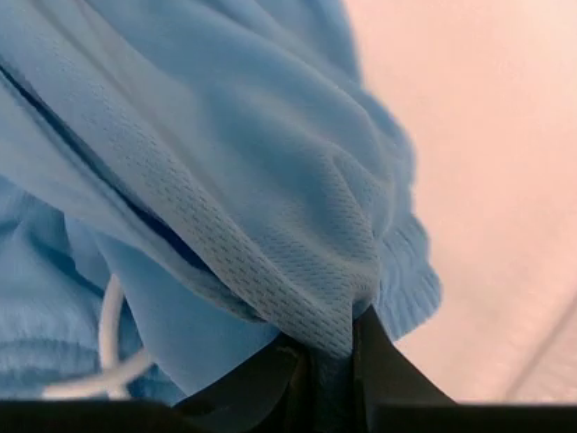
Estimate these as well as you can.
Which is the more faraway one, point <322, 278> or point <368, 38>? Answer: point <368, 38>
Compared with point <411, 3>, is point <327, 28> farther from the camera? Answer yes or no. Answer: no
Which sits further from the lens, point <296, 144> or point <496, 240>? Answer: point <496, 240>
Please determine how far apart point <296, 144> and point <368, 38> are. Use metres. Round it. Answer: around 0.13 metres
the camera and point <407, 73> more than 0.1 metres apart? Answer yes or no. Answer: yes
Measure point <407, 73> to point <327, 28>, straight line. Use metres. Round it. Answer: around 0.07 metres
